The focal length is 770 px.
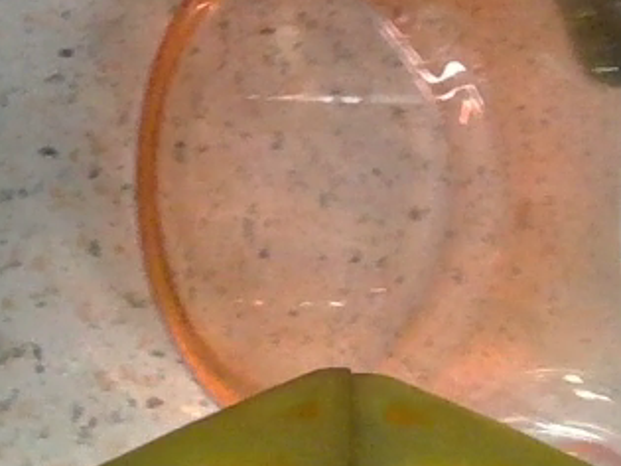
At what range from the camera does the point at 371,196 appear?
17.4cm

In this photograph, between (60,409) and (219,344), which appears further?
(219,344)

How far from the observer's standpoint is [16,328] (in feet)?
0.38

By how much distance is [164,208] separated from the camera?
134 mm

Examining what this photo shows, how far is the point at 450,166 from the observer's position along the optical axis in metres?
0.19

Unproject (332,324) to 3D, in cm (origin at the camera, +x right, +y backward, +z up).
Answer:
(0.5, -16.6, -1.9)

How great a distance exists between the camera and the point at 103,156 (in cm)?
12.5

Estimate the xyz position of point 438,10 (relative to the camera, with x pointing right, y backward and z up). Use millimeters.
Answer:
(31, -181, 54)

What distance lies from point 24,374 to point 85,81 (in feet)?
0.15

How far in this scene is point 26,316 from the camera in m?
0.12

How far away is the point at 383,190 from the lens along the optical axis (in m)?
0.18

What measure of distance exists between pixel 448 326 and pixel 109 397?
0.09 m

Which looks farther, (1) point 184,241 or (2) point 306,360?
(2) point 306,360

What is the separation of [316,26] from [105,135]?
0.06 metres

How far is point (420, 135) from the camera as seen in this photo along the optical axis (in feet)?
0.61

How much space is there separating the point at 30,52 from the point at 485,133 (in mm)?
123

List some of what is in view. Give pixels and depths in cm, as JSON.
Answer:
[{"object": "orange carafe", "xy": [340, 196], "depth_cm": 16.6}]

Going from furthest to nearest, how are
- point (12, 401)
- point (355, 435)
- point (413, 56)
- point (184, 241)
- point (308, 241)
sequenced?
1. point (413, 56)
2. point (308, 241)
3. point (184, 241)
4. point (12, 401)
5. point (355, 435)
